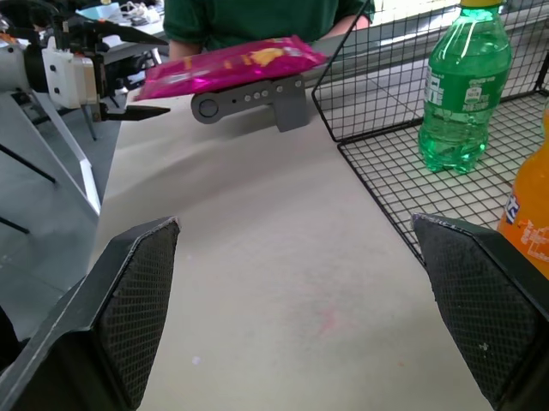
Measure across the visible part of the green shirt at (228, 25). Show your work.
Real size ≈ 41.1 cm
Edges: (164, 25), (333, 25)
Apparent size = 333 − 164 = 169 px
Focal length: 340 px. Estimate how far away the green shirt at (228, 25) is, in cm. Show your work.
Distance = focal length × real size ÷ apparent size = 340 × 41.1 ÷ 169 = 82.7 cm
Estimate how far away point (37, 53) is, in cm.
32.1
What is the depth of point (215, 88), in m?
0.39
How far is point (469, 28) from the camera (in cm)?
26.7
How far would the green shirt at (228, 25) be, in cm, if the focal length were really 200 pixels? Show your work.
Distance = focal length × real size ÷ apparent size = 200 × 41.1 ÷ 169 = 48.6 cm
